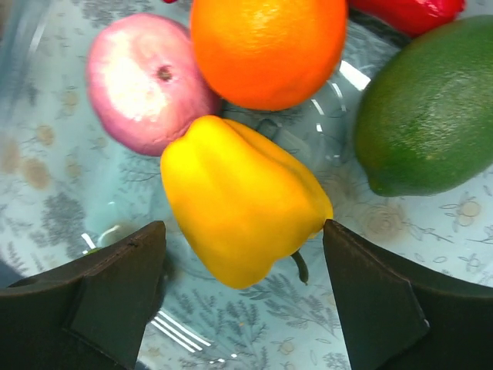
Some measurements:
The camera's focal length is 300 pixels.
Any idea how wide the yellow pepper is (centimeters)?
8

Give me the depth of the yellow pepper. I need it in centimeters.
13

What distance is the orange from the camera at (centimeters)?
12

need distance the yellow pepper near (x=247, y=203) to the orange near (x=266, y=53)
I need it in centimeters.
6

